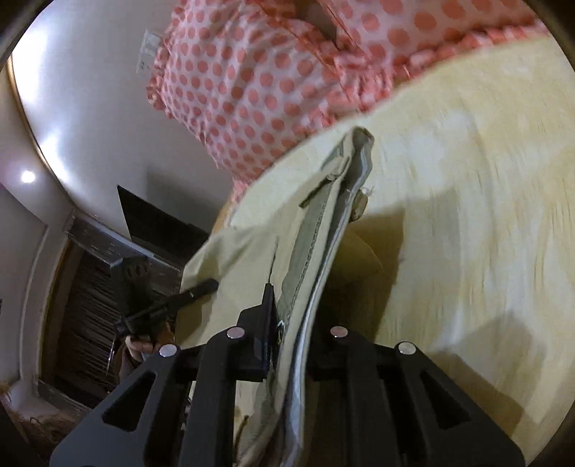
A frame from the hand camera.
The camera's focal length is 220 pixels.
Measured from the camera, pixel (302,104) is 32.8 cm away.
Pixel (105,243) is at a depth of 296.7 cm.
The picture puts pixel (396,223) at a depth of 14.3 cm.
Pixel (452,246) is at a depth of 10.0 cm.
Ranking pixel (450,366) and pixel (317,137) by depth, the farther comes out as pixel (317,137).
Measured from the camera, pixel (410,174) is 14.9 cm away.
